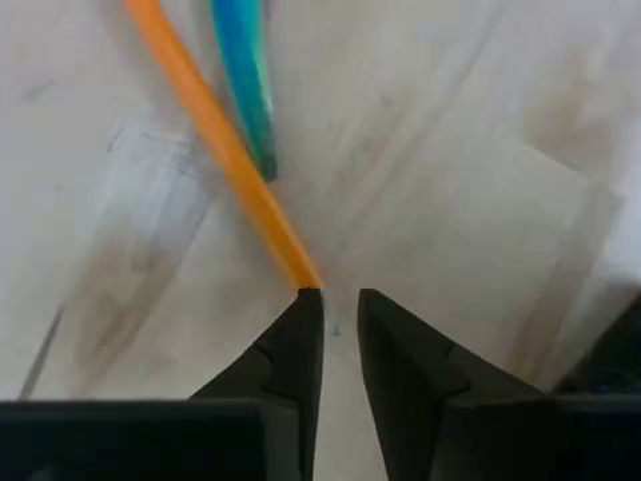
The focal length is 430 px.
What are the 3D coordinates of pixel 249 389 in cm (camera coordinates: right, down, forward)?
(-1.0, 2.1, 6.0)

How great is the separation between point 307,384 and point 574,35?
0.126 meters

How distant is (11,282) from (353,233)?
8.9 centimetres

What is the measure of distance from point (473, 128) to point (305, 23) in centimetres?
5.4

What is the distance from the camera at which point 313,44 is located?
0.115m

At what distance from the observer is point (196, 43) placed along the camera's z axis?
11.0 cm

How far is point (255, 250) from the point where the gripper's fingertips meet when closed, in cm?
3.0

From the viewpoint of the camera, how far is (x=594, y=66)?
12.7cm

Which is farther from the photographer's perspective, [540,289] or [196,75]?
[540,289]

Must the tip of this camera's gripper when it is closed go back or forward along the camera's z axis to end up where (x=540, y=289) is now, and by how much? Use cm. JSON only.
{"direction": "forward", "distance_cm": 2.0}

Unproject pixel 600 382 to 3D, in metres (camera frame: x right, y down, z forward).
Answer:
(0.080, 0.041, 0.125)

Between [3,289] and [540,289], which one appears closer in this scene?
[3,289]

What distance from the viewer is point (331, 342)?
0.121 m

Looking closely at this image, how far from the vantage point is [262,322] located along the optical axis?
0.118 m

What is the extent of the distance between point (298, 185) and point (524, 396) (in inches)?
2.96

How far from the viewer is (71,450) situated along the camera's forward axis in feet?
0.112

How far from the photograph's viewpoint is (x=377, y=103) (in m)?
0.118

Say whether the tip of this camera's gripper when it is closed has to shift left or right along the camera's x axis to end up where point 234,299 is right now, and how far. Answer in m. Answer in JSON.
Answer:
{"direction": "left", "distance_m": 0.031}

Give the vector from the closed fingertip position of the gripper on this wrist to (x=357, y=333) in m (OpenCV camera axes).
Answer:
(0.003, 0.008, 0.013)

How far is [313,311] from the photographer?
3.58 inches

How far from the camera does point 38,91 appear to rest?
10.6cm

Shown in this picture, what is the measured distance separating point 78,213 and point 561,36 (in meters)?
0.141

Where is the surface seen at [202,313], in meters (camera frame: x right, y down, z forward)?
(-0.032, 0.019, 0.116)

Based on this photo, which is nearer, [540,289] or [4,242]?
[4,242]

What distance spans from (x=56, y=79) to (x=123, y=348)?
0.231ft
